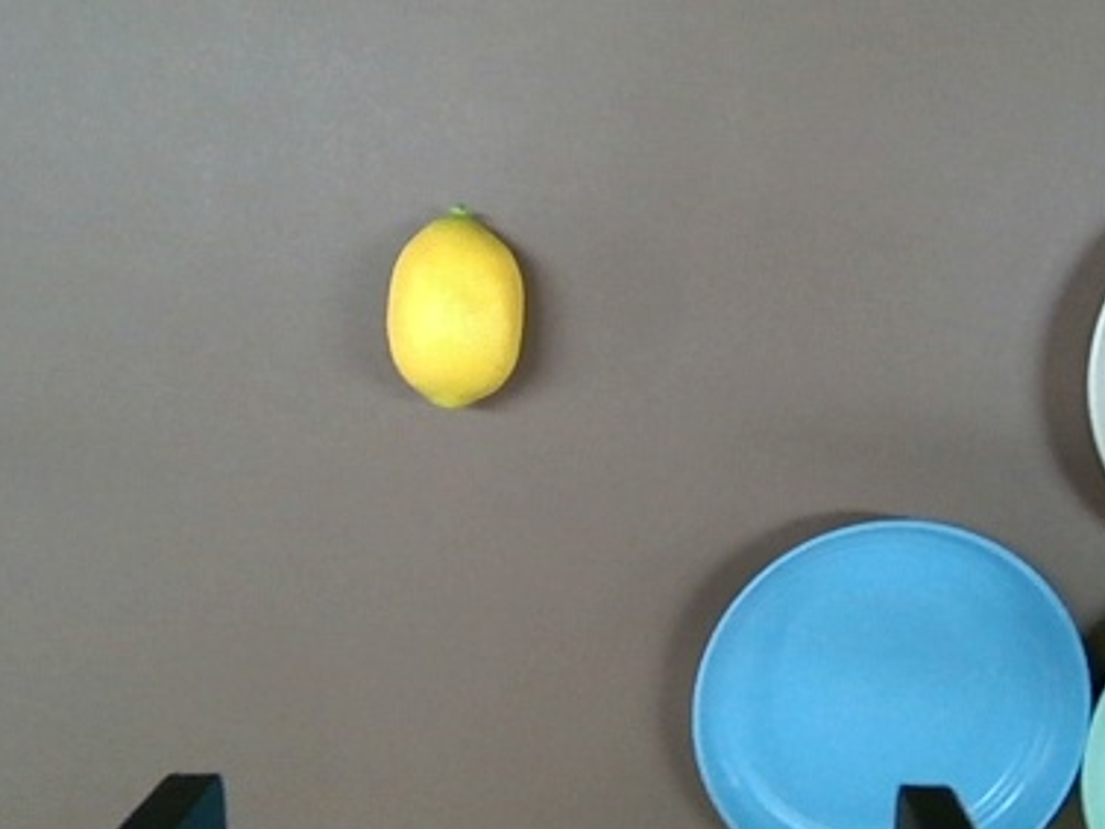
If the robot shifts sideways to the camera's left, does it go toward or away from the blue plate @ x=895, y=654?
away from

Does dragging the blue plate @ x=895, y=654 leftward take it away from the middle of the image?
no

